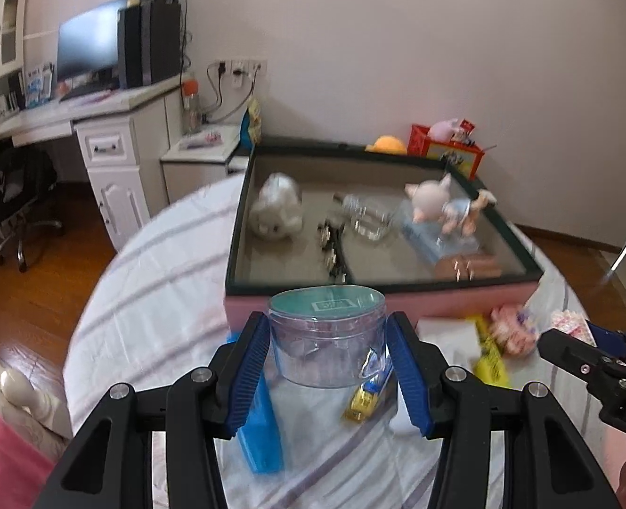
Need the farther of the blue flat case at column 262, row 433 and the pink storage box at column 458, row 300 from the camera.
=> the pink storage box
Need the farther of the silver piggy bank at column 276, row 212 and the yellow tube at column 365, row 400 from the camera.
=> the silver piggy bank
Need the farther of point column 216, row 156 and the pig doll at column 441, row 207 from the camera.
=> point column 216, row 156
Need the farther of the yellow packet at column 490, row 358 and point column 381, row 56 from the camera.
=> point column 381, row 56
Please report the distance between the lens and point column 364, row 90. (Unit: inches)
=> about 46.6 in
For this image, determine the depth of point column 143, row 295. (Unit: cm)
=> about 22.2 cm
